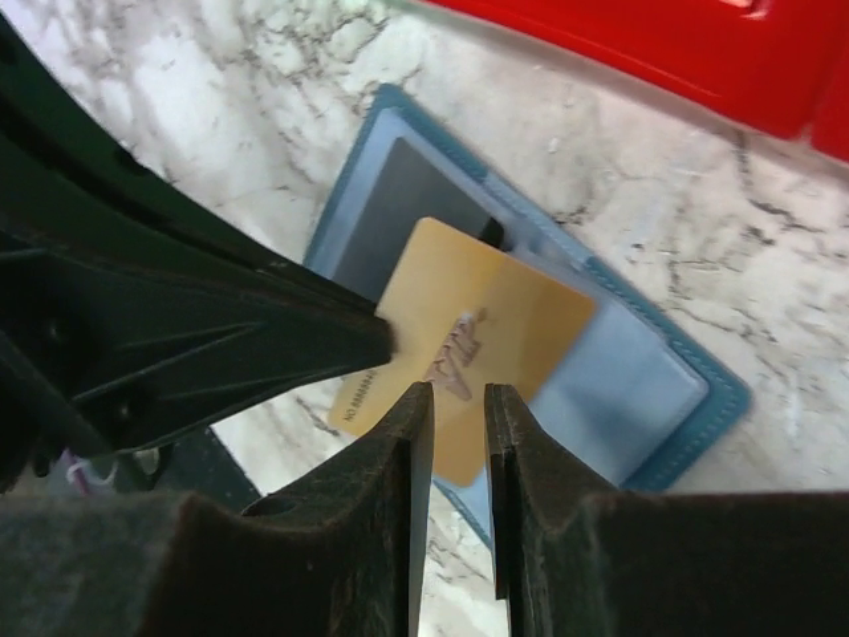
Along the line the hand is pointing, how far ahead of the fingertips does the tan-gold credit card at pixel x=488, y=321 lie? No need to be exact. 3 cm ahead.
